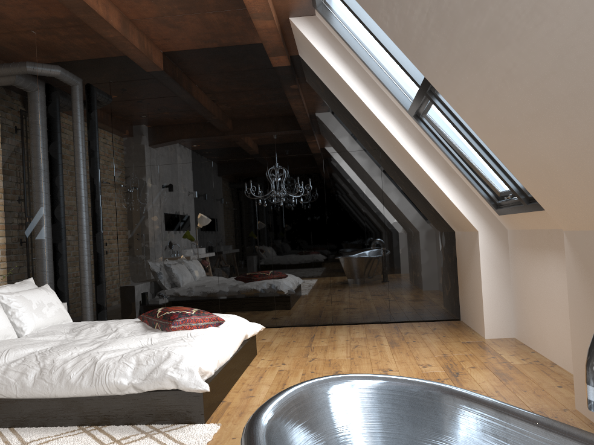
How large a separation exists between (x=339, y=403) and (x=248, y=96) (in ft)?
17.0

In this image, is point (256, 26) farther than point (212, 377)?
Yes

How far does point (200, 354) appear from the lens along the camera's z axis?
133 inches

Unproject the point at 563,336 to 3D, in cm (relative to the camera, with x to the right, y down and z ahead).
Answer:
(189, 81, 381)

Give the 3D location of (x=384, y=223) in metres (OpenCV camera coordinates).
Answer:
(1.01, 0.01, 6.18)

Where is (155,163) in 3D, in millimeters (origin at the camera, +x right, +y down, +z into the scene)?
(-1705, -707, 6452)

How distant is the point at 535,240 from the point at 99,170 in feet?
16.1

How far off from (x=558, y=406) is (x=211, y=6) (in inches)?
179

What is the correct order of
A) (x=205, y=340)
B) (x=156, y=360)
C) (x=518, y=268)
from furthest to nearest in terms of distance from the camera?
(x=518, y=268)
(x=205, y=340)
(x=156, y=360)

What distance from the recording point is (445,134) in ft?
15.5

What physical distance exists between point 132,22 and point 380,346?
13.5ft

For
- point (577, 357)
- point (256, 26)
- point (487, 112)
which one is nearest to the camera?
point (487, 112)

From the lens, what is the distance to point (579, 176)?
235cm

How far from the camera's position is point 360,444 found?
1.61 meters

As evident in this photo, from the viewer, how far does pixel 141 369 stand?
3151 mm

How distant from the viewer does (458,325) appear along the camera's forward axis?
5.76 meters

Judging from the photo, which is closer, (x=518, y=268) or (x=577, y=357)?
(x=577, y=357)

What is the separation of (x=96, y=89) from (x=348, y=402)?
5.95 metres

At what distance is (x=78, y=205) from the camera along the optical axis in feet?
20.6

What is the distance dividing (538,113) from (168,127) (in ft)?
16.3

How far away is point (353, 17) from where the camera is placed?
4.46 meters

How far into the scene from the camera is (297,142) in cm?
629
